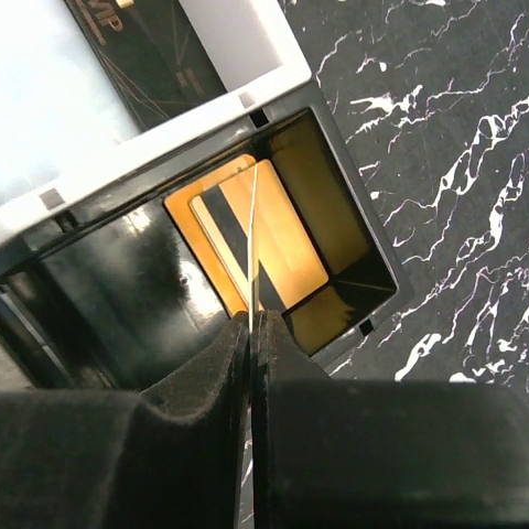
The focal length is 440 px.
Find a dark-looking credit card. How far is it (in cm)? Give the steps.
Location: (148, 49)
Opposite edges: (104, 69), (189, 21)
Size in the image = sqrt((189 - 104)^2 + (69 - 21)^2) = 98 px
Actual size: about 5.5 cm
Depth = focal length * actual size / size in the image = 440 * 5.5 / 98 = 24.7 cm
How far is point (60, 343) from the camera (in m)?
0.197
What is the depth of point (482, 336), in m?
0.355
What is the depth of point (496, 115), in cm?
34.8
